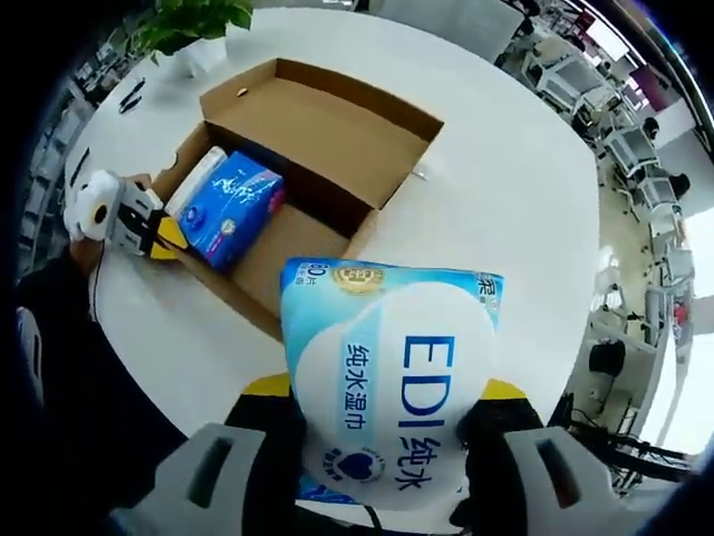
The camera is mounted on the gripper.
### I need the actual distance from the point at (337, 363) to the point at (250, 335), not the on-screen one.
264 mm.

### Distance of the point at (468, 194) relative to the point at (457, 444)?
374 mm.

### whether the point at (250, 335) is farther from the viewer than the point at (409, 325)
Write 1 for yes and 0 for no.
1

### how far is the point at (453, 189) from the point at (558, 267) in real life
264 mm.

